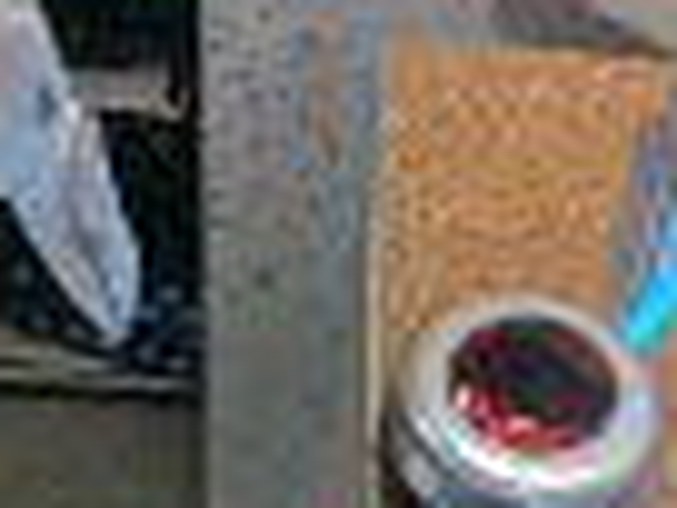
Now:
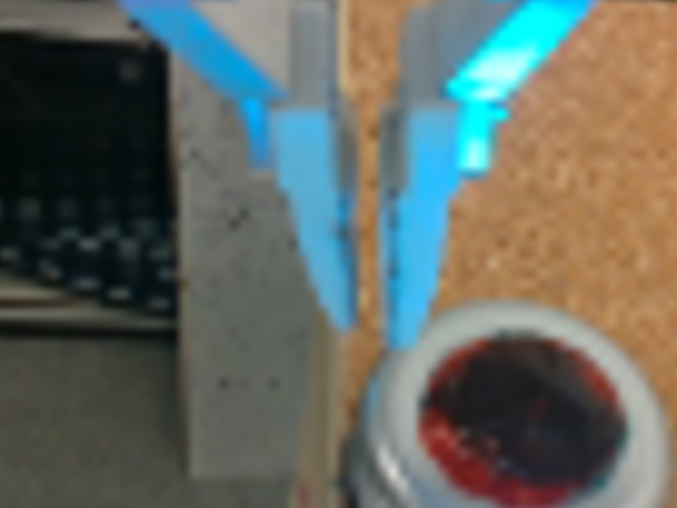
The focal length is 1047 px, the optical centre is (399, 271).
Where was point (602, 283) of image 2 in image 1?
[603, 294]
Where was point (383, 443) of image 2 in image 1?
[415, 407]
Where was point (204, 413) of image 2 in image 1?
[224, 472]
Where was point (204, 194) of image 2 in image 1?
[231, 255]
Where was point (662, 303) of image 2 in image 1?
hidden
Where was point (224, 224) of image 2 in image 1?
[251, 283]
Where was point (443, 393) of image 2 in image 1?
[466, 365]
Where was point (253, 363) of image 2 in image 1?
[274, 422]
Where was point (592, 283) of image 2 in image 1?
[595, 293]
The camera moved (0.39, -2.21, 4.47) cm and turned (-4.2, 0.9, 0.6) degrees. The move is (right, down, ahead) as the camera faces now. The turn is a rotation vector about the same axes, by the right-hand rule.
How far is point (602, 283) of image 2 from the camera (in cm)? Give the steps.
Same point in image 1: (603, 294)
Lens distortion: small
Without the rotation = (603, 294) rotated by (4.2, -0.9, -0.6) degrees = (586, 215)
Shift in y = 215 − 283 = -68 px
Pixels from centre = 215 − 271 = -56 px
Depth = (focal length × move down − pixels from centre × move ahead) / shift = (1047 × (-2.21) − (-56) × 4.47) / (-68) = (-2313.87 − (-250.32)) / (-68) = -2063.55 / (-68) = 30.3 cm
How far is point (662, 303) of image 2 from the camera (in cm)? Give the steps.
Same point in image 1: hidden, so can't triangulate
Depth ≈ 29.6 cm
